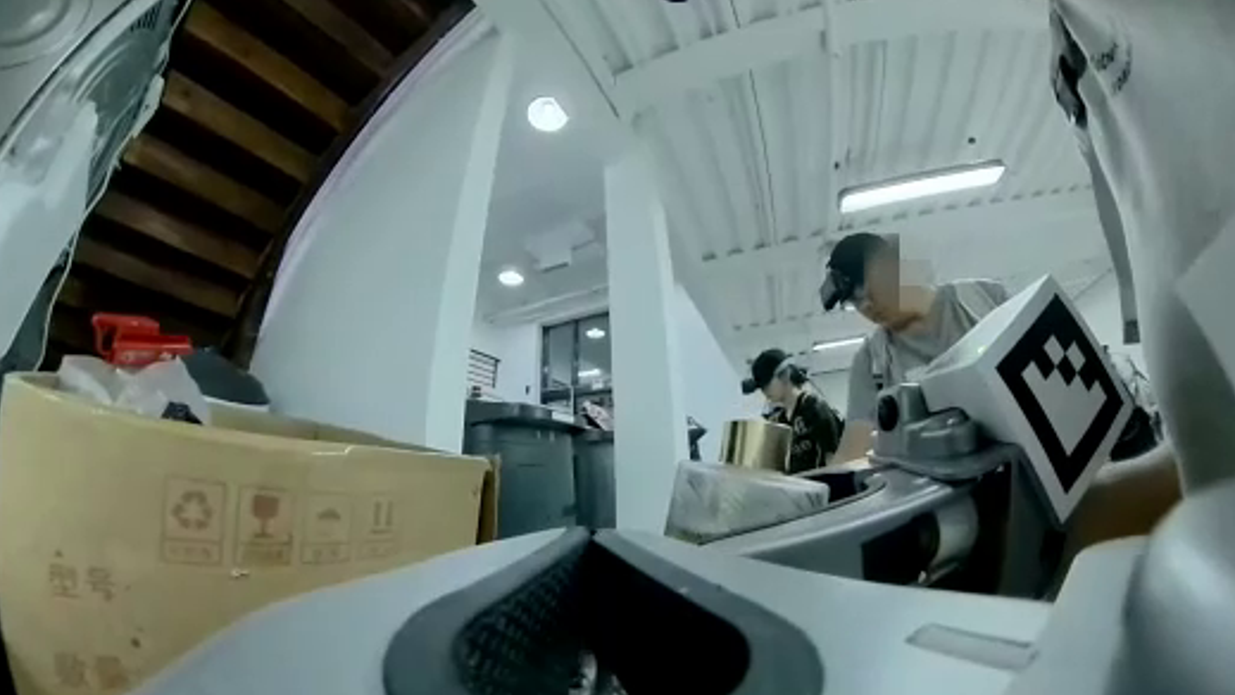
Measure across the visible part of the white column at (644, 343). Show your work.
Physical size ~ 24.9 cm
Endpoints: (613, 345), (675, 342)
Size in the image = sqrt((675 - 613)**2 + (345 - 342)**2) = 62 px
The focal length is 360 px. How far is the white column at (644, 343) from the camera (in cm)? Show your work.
Depth = focal length * physical size / size in the image = 360 * 24.9 / 62 = 144.6 cm
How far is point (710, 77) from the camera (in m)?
1.288
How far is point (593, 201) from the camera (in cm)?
476.6
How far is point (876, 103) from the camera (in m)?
1.404
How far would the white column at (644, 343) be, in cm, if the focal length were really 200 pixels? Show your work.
Depth = focal length * physical size / size in the image = 200 * 24.9 / 62 = 80.3 cm
